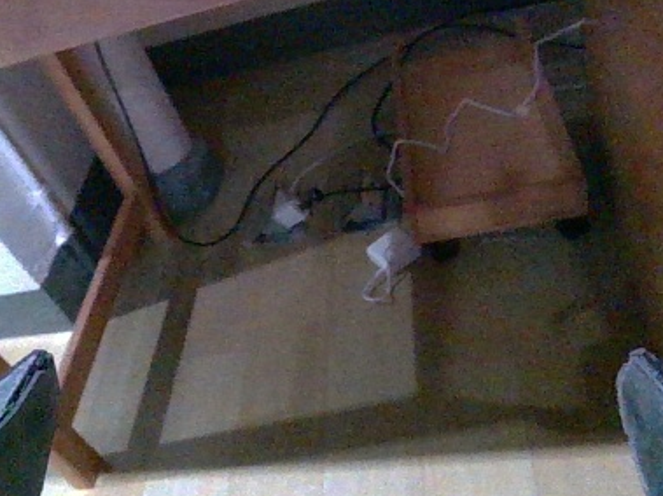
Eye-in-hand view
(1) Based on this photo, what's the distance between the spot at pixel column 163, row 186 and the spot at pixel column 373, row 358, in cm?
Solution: 58.8 centimeters.
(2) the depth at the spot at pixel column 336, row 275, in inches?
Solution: 45.1 inches.
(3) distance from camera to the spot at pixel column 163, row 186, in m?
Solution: 1.352 meters.
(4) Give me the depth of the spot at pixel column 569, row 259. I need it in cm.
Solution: 101.8 centimeters.
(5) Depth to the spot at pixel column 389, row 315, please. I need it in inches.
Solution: 41.6 inches.
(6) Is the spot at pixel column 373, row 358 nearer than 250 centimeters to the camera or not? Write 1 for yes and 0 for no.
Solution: 1
